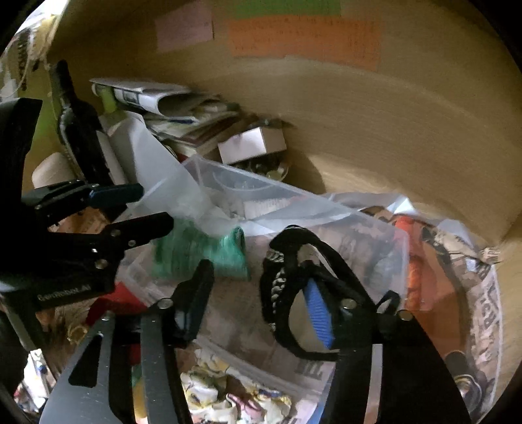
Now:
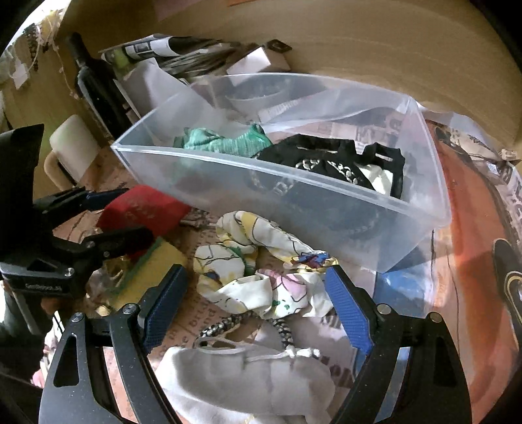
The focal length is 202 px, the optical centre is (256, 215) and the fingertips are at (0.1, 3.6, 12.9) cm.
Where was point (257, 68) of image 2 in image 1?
[251, 152]
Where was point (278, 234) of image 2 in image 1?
[244, 379]
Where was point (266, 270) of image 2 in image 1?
[234, 397]
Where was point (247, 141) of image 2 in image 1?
[225, 253]
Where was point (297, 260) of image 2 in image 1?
[257, 393]
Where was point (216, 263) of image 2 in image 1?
[196, 388]
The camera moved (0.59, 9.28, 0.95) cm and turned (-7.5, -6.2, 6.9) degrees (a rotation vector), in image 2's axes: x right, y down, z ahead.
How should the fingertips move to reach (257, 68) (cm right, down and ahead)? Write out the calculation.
In image 1: (251, 152)
Lens distortion: too large to triangulate
Depth by eye ≈ 22.6 cm
Right of the camera ≈ 0.2 cm
Down from the camera ≈ -20.6 cm
From the fingertips = (right, down, depth) − fingertips = (0.2, -20.6, 22.6) − (0.1, 3.6, 12.9) = (0.1, -24.2, 9.7) cm
Is that point where the fingertips would close? no
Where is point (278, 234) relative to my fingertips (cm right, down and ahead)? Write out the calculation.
In image 1: (244, 379)
Lens distortion: too large to triangulate
Depth by eye ≈ 11.8 cm
Right of the camera = (x − centre x) × depth / focal length = (278 − 256) × 11.8 / 202 = 1.3 cm
Down from the camera = (y − centre y) × depth / focal length = (234 − 215) × 11.8 / 202 = 1.1 cm
From the fingertips = (right, down, depth) − fingertips = (1.3, 1.1, 11.8) − (0.1, 3.6, 12.9) = (1.2, -2.5, -1.1) cm
Is that point where the fingertips would close? no
